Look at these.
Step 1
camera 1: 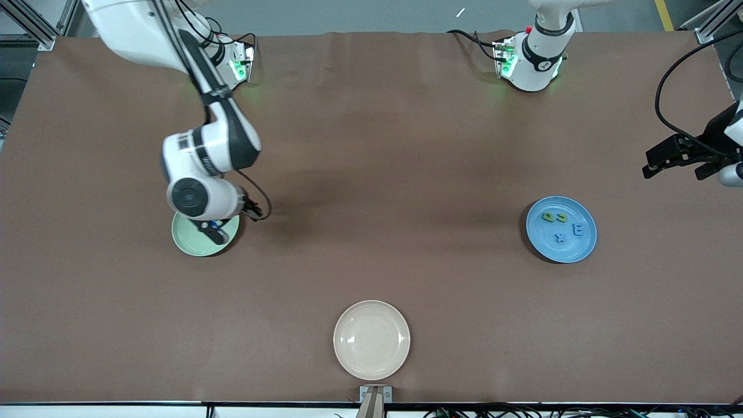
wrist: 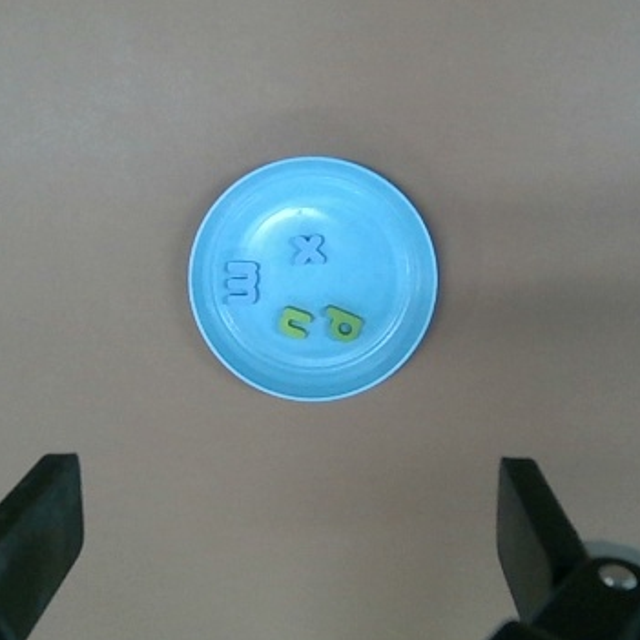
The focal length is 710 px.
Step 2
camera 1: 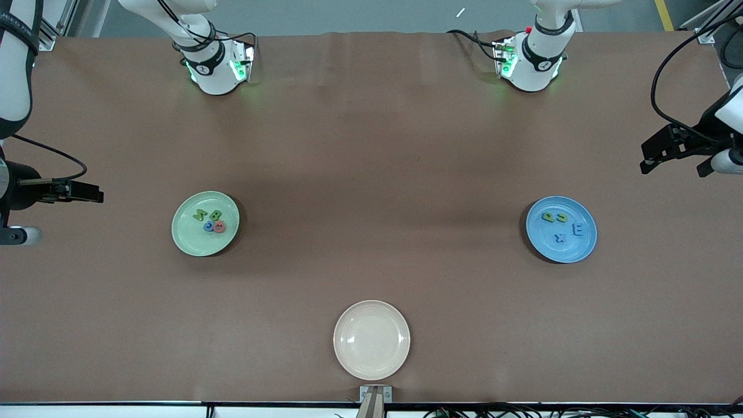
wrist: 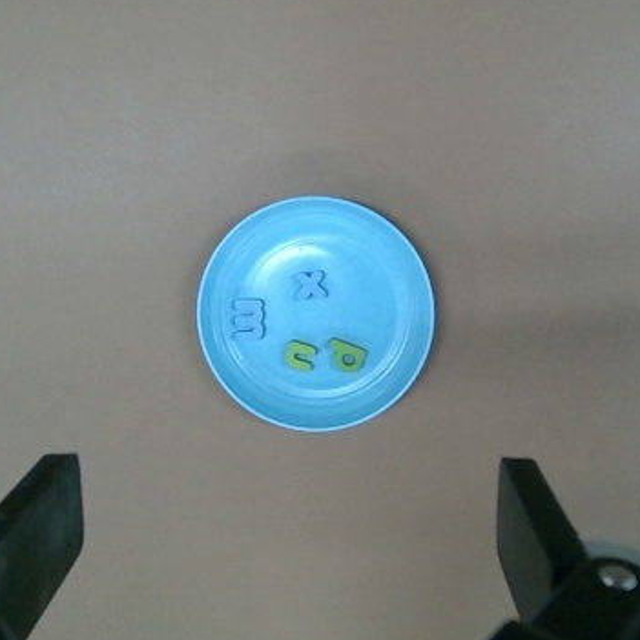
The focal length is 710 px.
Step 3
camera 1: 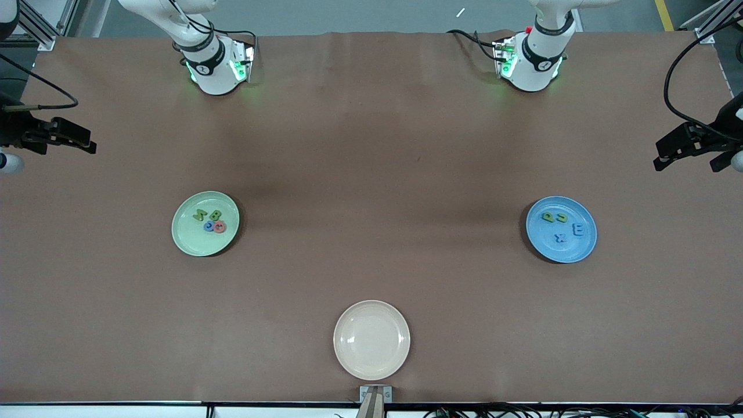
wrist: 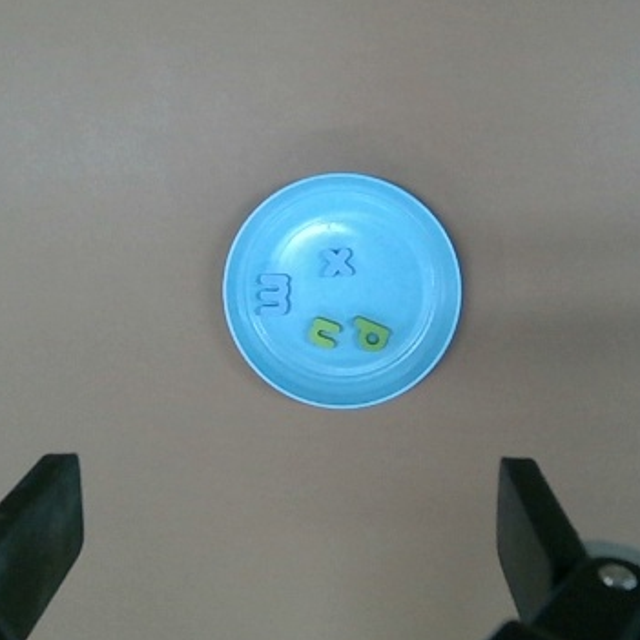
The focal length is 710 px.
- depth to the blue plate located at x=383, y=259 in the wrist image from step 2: 61.0 cm.
